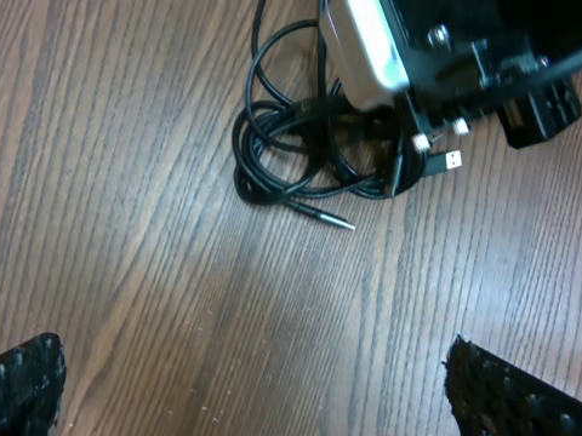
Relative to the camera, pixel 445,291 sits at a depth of 30 cm.
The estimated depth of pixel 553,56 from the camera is 15 cm.
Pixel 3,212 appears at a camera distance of 25 cm.
